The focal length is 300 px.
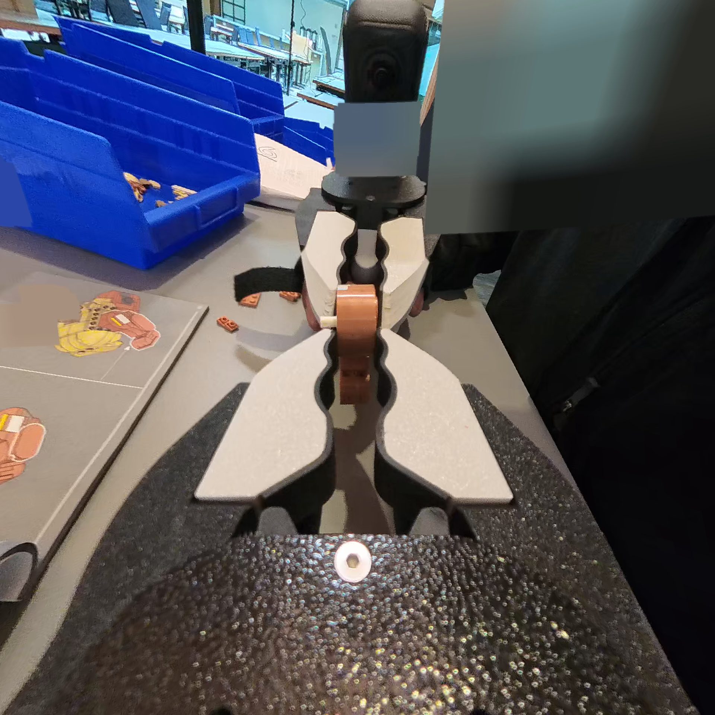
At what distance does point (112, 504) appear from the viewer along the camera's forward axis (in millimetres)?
144

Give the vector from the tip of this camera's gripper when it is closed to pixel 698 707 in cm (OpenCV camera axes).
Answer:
(16.7, 18.2, 0.4)

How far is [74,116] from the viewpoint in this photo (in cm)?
37.4

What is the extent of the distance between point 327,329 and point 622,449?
20.8cm

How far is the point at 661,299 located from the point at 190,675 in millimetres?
254

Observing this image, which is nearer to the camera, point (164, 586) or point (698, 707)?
point (164, 586)

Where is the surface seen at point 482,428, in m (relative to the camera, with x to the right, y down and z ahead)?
(0.033, 0.019, 0.079)

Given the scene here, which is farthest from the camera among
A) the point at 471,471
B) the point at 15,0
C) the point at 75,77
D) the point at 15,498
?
the point at 15,0

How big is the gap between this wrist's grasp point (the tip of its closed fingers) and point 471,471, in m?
0.088

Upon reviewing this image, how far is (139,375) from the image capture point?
0.634 ft

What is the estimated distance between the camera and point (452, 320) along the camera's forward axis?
0.347m

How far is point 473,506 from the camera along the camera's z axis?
6.2 cm

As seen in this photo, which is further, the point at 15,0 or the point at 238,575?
the point at 15,0

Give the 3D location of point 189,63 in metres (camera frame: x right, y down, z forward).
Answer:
(-0.338, -0.591, 0.603)

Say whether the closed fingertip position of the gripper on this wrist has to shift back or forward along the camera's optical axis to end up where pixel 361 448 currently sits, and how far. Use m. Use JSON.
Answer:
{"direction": "forward", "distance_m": 0.057}

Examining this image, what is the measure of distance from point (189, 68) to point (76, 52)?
0.199 metres

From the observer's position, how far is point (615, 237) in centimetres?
21.4

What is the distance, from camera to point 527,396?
0.925ft

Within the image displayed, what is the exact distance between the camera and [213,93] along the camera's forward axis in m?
0.474

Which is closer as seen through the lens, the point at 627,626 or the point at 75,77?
the point at 627,626

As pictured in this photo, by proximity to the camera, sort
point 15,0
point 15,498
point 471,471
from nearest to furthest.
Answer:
point 471,471
point 15,498
point 15,0

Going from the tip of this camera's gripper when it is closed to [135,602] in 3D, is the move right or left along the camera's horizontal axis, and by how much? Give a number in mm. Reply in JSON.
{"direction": "left", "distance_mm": 32}

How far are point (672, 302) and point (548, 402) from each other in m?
0.119

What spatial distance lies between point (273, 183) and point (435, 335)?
322 millimetres

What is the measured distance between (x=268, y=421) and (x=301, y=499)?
2.2 centimetres

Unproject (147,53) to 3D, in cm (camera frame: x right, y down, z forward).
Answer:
(-31.7, -45.9, 45.4)

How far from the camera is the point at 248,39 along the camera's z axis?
4.462 m
